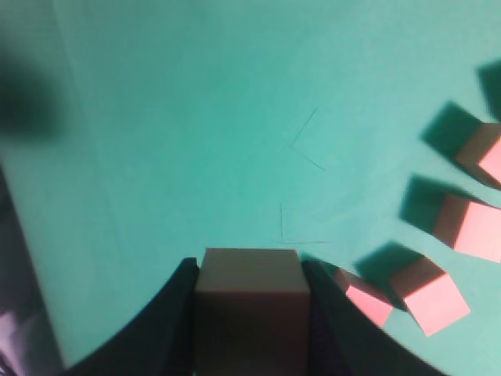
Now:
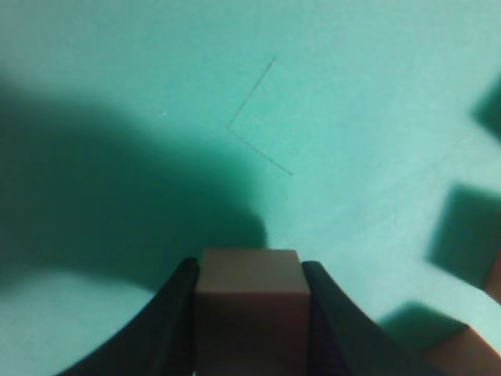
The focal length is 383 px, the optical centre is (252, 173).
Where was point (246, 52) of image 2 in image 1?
[301, 106]
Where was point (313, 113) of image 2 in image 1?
[336, 137]
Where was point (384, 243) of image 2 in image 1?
[375, 207]
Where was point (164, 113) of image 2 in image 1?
[257, 138]
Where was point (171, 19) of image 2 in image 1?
[263, 90]
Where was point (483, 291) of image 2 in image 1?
[431, 234]
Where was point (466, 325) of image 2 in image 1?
[423, 255]
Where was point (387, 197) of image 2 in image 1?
[376, 182]
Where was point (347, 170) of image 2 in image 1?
[354, 167]
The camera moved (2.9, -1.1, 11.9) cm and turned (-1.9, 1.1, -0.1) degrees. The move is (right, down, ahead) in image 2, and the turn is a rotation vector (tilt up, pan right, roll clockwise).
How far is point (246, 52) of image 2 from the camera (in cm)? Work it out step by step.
Same point in image 1: (301, 106)
Lens distortion: small
With the camera's turn undone = (301, 106) rotated by (1.9, -1.1, 0.1) degrees = (294, 93)
Disparity in x = 294 - 246 = 48 px
Pixels from centre = 294 - 252 = 42 px
Depth = (focal length × move right - pixels from centre × move ahead) / disparity = (383 × 2.9 - 42 × 11.9) / 48 = (1110.7 - 499.8) / 48 = 610.9 / 48 = 12.7 cm
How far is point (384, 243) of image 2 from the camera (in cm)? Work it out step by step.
Same point in image 1: (375, 207)
Lens distortion: small
With the camera's turn undone = (375, 207) rotated by (1.9, -1.1, 0.1) degrees = (367, 194)
Disparity in y = 194 - 243 = -49 px
Pixels from centre = 194 - 173 = 21 px
Depth = (focal length × move down - pixels from centre × move ahead) / disparity = (383 × (-1.1) - 21 × 11.9) / (-49) = (-421.3 - 249.9) / (-49) = -671.2 / (-49) = 13.7 cm
